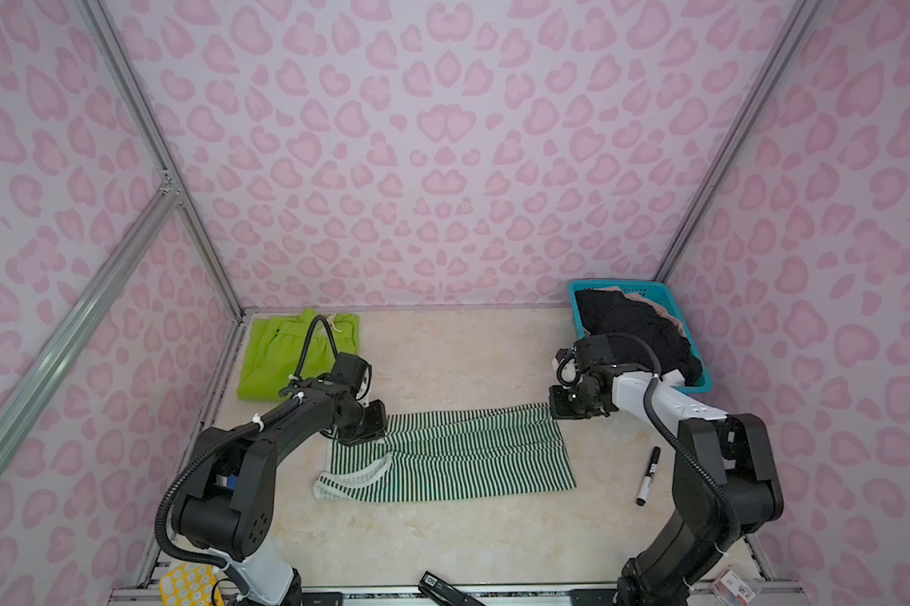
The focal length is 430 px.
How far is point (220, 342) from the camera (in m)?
1.196
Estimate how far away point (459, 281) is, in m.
1.204
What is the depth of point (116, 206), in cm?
80.2
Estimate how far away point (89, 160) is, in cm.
74.0
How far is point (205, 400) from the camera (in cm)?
109.7
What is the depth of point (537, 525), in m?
0.853
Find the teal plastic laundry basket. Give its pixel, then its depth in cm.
(660, 295), 113.2 cm
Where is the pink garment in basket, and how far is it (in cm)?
(634, 295), 114.7 cm
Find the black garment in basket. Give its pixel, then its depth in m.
(671, 353), 0.993 m
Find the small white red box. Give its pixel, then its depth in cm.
(730, 590), 75.3 cm
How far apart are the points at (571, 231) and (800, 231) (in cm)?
44.0
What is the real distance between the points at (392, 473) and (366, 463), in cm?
6.1
